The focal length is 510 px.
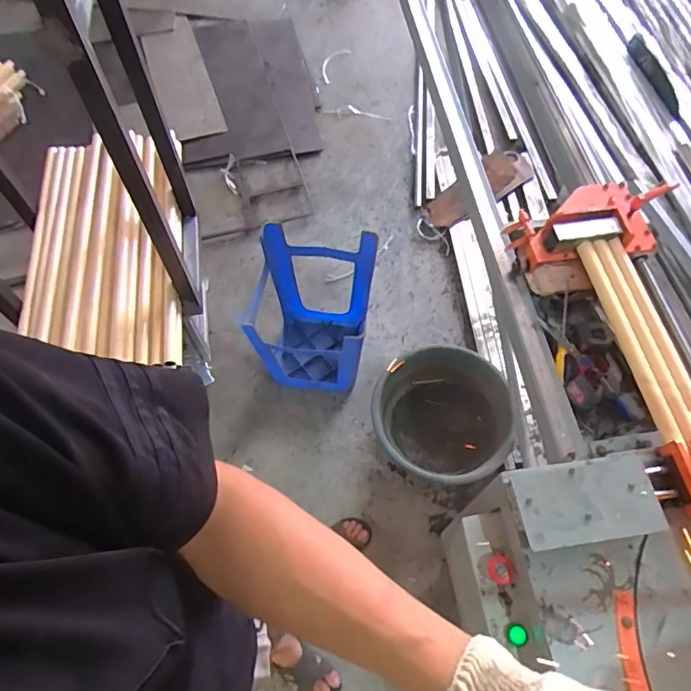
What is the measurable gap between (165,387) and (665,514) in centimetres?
75.0

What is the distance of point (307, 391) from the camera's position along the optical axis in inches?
67.17

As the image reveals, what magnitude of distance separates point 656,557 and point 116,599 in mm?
756

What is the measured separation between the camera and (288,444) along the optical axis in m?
1.645

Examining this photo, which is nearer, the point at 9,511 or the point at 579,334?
the point at 9,511

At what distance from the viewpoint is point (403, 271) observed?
75.04 inches

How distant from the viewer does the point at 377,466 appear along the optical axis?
5.175 feet

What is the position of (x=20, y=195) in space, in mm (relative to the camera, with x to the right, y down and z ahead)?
(-824, -380, 1288)

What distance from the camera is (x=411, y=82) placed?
257.6cm

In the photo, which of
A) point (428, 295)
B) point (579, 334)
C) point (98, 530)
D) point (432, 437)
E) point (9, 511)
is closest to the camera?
point (9, 511)

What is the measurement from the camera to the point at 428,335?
5.721 feet

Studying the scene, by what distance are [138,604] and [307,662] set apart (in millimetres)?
1178

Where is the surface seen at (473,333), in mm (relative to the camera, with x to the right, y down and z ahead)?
(426, -40, 1685)

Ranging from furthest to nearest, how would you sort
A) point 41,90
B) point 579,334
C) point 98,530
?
point 41,90, point 579,334, point 98,530

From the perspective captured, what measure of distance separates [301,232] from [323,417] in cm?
79.5

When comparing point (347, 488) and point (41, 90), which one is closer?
point (347, 488)

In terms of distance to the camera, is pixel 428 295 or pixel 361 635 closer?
pixel 361 635

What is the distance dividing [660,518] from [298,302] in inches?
49.45

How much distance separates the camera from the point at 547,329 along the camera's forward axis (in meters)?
1.002

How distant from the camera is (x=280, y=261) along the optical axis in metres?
1.568

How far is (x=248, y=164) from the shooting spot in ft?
7.143

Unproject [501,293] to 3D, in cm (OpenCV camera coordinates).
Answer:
(32.5, -10.9, 105.9)

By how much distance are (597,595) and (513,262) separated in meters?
0.625
